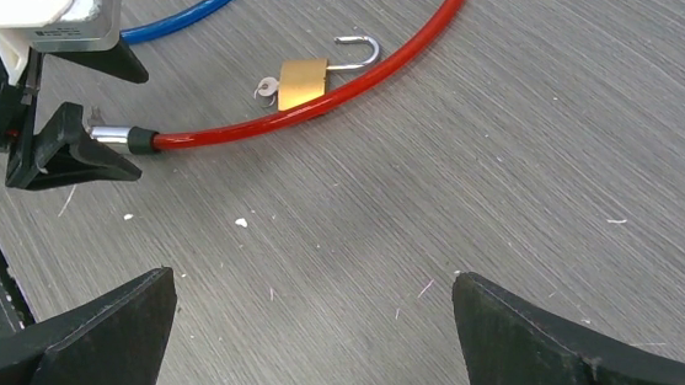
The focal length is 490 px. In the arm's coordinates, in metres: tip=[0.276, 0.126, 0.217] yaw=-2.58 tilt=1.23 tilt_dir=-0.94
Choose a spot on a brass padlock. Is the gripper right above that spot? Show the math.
Brass padlock: pixel (303, 76)
Spot straight below the gripper: (372, 348)
Gap right in the image ≈ -0.047 m
Gap up in the image ≈ 0.216 m
Image right, in the arm's axes = (cos(yaw), sin(yaw)) = (cos(-2.58), sin(-2.58)) = (-0.846, -0.533)
Image up, in the arm's axes = (-sin(yaw), cos(yaw)) = (0.533, -0.846)
Move = gap right × image right + gap up × image up = -0.047 × (-0.846, -0.533) + 0.216 × (0.533, -0.846) = (0.155, -0.158) m
Goal = tip + move = (0.276, 0.126) + (0.155, -0.158) = (0.431, -0.032) m
Distance to move = √(0.155² + (-0.158)²) = 0.221 m
Lined up (within 0.02 m)? 0.221 ≥ 0.02, so no
